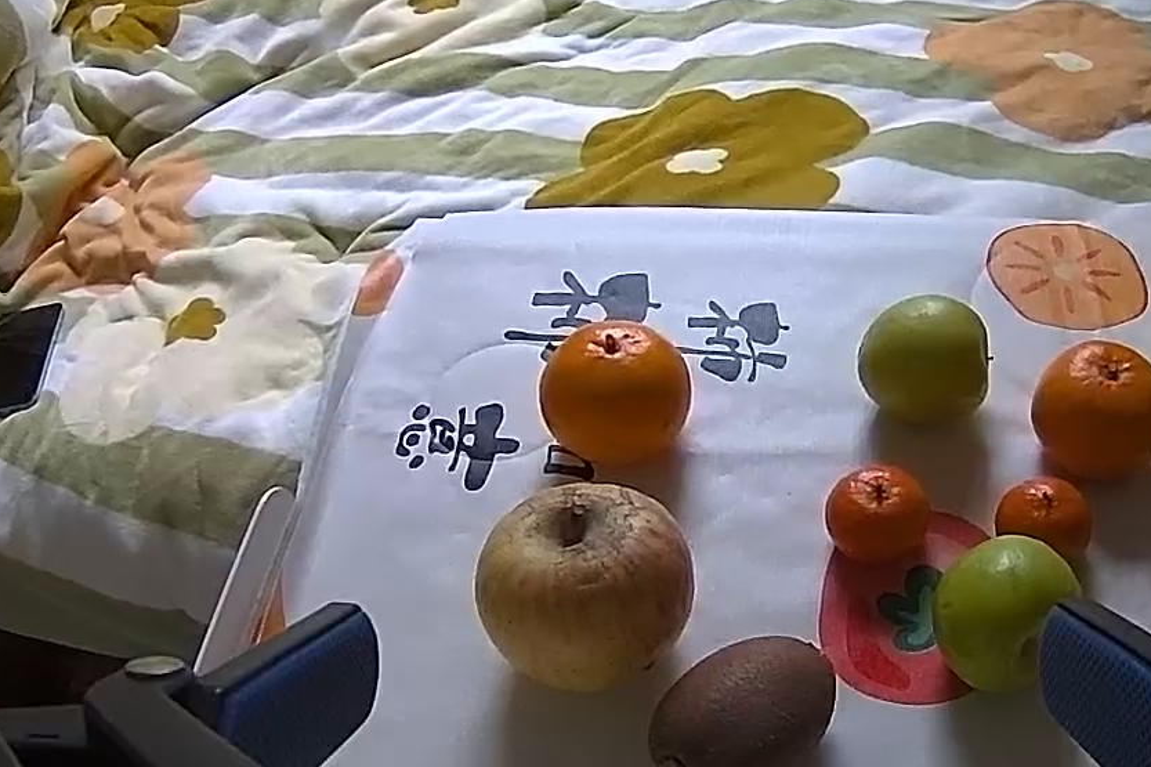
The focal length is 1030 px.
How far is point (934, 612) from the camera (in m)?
0.335
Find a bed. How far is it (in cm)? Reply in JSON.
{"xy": [726, 68], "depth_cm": 97.6}
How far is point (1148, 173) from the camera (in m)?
0.844
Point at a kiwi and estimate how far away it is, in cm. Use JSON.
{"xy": [741, 713], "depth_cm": 30.5}
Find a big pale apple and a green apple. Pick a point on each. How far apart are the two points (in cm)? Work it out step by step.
Big pale apple: at (583, 588), depth: about 31.2 cm
Green apple: at (1003, 608), depth: about 31.5 cm
Difference across the image: about 13.3 cm
Depth difference = 31.5 - 31.2 = 0.3 cm
Distance = sqrt(difference across the image^2 + depth difference^2) = sqrt(13.3^2 + 0.3^2) = 13.3 cm
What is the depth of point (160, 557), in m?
0.655
